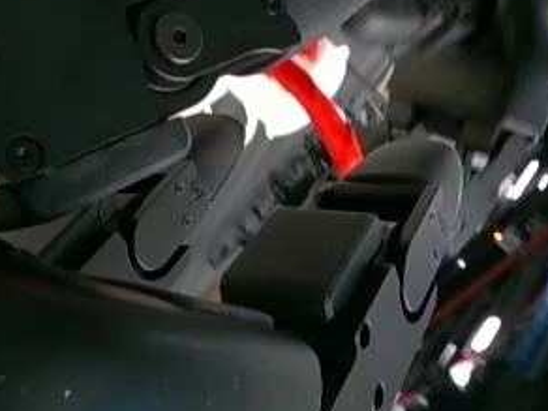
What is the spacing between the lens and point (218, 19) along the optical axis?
3.44 inches

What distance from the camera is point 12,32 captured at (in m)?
0.075

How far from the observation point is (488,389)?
415.6 centimetres

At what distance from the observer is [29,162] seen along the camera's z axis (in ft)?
0.252

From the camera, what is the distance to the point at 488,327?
4554 millimetres

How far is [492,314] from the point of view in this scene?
464.6 centimetres

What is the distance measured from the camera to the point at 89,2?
8.0 cm

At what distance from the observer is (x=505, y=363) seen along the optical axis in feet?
13.773

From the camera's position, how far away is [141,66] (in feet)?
0.272
